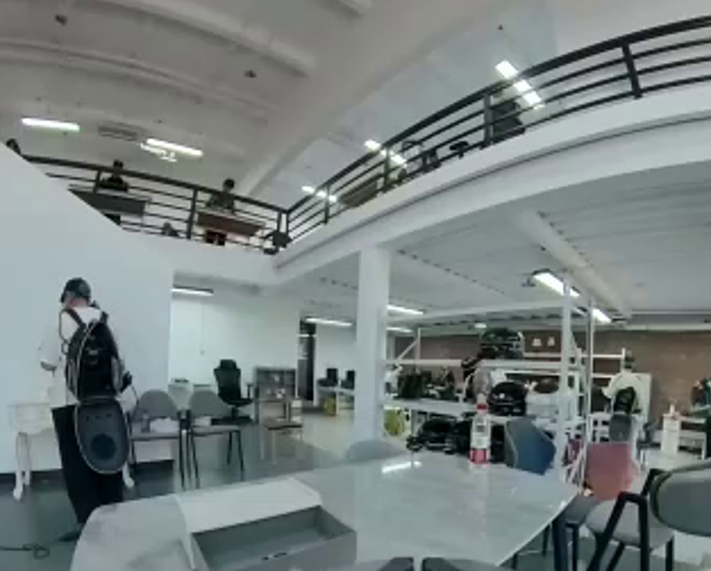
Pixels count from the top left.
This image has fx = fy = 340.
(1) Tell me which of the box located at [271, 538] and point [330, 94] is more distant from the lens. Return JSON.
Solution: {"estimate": "point [330, 94]"}
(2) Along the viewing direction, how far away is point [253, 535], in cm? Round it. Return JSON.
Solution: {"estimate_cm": 48}
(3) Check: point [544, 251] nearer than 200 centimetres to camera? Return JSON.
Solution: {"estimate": false}
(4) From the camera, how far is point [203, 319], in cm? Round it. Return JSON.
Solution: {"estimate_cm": 545}
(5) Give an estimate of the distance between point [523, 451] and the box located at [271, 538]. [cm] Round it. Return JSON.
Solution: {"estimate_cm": 136}
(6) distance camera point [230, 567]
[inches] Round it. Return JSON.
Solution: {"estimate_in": 16}
